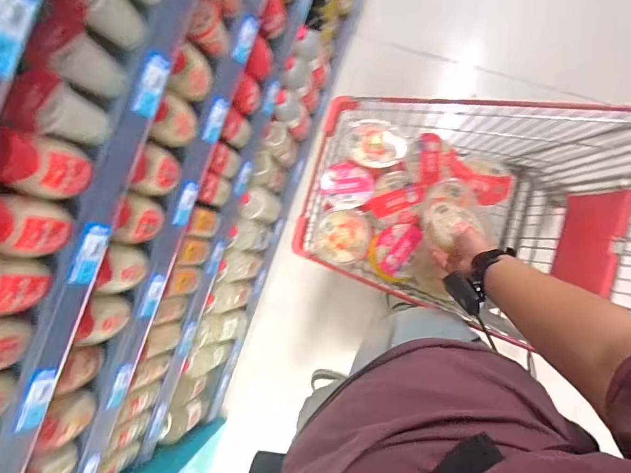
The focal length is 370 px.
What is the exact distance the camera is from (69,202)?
591 mm

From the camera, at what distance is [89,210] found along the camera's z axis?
24.31 inches

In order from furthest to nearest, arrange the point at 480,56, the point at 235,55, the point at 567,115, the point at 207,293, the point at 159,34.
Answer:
the point at 480,56, the point at 207,293, the point at 235,55, the point at 567,115, the point at 159,34

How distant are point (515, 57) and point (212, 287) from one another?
1.80m

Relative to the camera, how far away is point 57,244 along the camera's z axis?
57.4 centimetres

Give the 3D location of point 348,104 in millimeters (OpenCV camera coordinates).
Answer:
(74, -286, 803)

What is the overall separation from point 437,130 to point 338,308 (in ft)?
3.71

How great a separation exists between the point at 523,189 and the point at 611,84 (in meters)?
1.14

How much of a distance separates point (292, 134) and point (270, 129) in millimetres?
153

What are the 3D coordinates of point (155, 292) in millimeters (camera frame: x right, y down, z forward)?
(-348, 124, 852)

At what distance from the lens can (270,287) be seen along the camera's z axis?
5.752 feet

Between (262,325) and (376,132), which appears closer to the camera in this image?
(376,132)

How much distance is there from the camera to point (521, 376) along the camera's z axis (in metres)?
0.40

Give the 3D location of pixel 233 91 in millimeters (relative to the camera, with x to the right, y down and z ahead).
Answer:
(-187, -333, 876)

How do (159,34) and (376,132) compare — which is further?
(376,132)

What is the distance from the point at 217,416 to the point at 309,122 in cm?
117.3

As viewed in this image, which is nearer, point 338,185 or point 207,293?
point 338,185

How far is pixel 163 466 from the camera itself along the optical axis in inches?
46.11

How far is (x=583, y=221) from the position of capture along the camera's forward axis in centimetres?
74.7

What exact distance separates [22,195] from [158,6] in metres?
0.34

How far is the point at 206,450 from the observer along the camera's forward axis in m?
1.40

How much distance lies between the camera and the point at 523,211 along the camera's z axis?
1003mm

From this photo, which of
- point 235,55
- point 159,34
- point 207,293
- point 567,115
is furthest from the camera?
point 207,293
